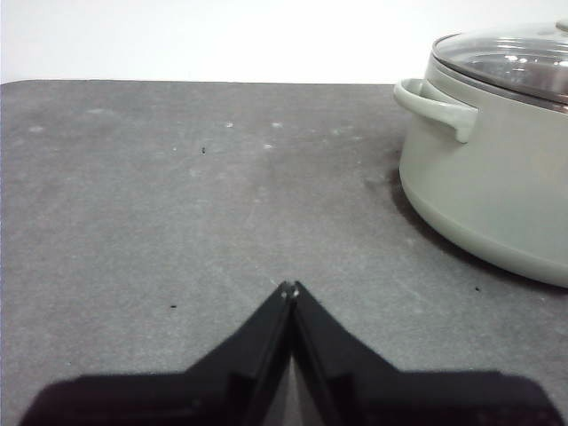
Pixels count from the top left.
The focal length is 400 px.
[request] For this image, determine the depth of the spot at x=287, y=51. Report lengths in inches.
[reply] It's 28.0 in away.
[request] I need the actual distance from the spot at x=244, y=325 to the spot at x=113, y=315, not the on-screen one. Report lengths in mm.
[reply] 201 mm
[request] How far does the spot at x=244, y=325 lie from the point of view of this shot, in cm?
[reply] Close to 9.9 cm.
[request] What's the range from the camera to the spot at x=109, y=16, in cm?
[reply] Maybe 65.7 cm.
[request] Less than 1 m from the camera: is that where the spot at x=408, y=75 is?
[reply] yes
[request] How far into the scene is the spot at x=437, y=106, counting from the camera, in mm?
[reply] 269 mm from the camera.
